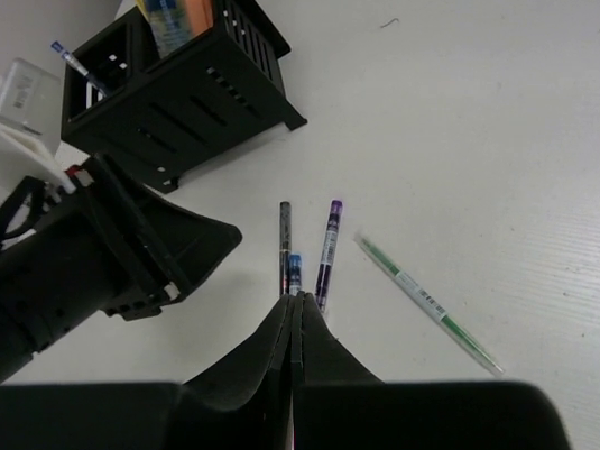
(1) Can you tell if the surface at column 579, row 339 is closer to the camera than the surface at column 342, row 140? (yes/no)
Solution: Yes
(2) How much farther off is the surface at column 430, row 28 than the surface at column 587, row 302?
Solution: 13.3cm
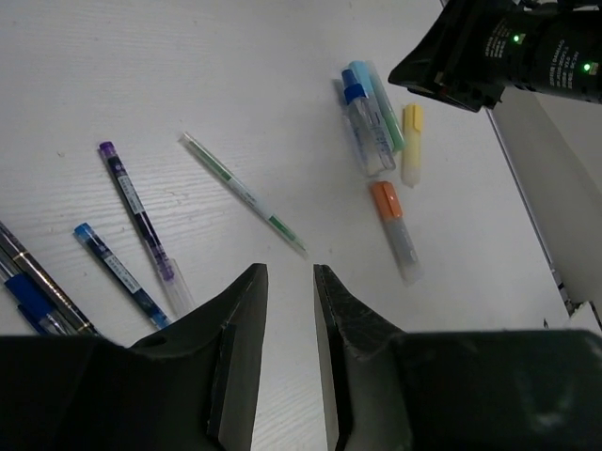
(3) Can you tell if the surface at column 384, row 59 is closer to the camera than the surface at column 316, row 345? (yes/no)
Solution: No
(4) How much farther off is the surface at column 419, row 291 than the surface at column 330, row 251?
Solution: 5.5cm
